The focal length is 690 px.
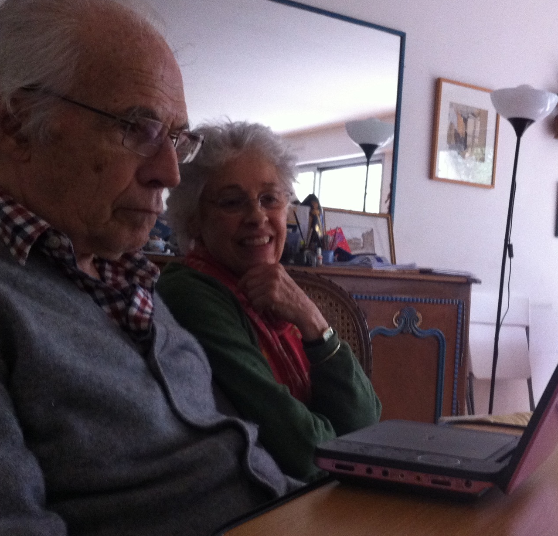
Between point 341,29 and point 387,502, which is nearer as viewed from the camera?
point 387,502

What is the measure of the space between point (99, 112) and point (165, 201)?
0.44m

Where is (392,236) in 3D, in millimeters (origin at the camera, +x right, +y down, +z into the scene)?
(535, -150, 3271)

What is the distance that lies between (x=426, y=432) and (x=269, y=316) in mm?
590

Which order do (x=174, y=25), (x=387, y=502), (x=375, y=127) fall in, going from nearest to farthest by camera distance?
(x=387, y=502), (x=174, y=25), (x=375, y=127)

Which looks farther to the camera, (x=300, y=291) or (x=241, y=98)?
(x=241, y=98)

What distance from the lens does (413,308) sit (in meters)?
2.72

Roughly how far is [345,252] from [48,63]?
2.02 meters

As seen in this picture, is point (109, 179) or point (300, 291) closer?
point (109, 179)

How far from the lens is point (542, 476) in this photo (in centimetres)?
85

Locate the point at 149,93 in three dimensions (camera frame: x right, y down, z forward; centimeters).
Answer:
(-19, -26, 101)

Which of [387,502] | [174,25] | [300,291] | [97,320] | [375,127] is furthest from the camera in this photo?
[375,127]

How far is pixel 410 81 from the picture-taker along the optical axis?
11.3 ft

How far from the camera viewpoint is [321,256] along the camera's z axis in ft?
8.85

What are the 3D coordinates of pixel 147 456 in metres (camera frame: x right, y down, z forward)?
(-0.17, 0.24, 0.87)

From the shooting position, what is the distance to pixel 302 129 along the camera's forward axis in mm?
3047

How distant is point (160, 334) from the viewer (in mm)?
988

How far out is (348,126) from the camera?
3.20 metres

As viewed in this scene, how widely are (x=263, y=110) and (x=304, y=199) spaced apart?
0.46m

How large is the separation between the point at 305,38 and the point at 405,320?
4.50 feet

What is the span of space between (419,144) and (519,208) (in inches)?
33.9

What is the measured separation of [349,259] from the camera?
2.84 meters

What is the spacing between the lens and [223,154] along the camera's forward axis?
147 centimetres
